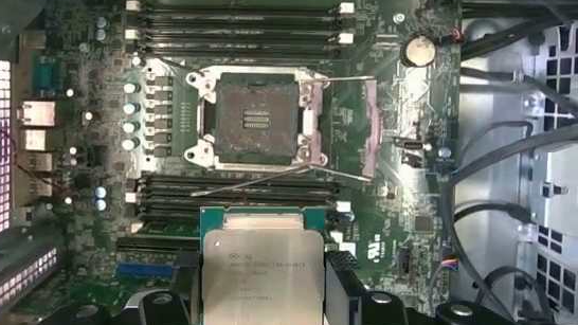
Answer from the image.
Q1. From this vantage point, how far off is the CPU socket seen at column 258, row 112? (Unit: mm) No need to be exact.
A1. 304 mm.

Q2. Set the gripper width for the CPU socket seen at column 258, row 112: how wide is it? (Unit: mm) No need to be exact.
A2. 87 mm.

